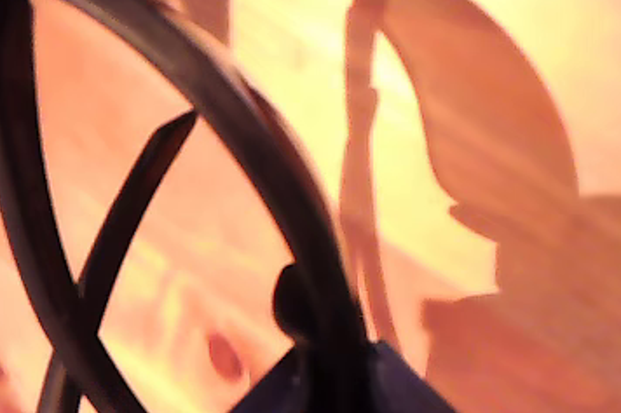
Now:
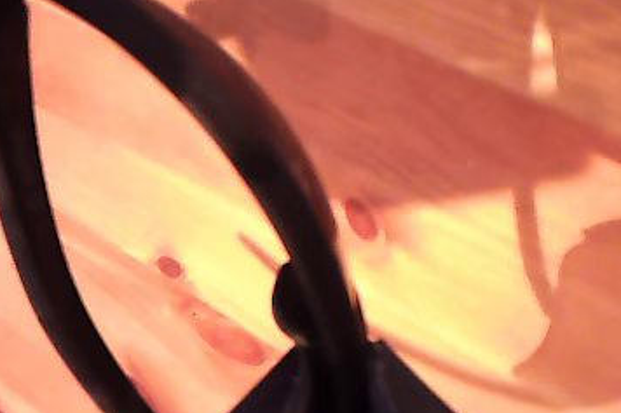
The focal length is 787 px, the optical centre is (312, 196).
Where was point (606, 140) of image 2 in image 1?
[492, 327]
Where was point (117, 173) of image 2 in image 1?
out of view
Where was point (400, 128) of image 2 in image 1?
[277, 271]
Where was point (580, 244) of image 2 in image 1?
out of view
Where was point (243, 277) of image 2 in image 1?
hidden
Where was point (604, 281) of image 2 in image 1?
out of view
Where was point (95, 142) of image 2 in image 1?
out of view
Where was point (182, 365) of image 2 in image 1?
out of view
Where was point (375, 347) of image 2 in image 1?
on the gripper
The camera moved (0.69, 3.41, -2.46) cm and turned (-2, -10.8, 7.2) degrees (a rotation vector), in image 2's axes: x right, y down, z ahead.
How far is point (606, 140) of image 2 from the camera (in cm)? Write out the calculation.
Same point in image 1: (492, 327)
Lens distortion: small
Without the rotation = (492, 327) rotated by (2, 10.8, -7.2) degrees = (670, 272)
Disparity in y = 272 − 140 = 132 px
Pixels from centre = 272 − 196 = 76 px
Depth = (focal length × move down − pixels from centre × move ahead) / disparity = (787 × 3.41 − 76 × (-2.46)) / 132 = (2683.67 − (-186.96)) / 132 = 2870.63 / 132 = 21.7 cm
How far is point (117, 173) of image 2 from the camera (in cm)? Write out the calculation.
Same point in image 1: out of view, so can't triangulate
Estimated depth ≈ 33.0 cm
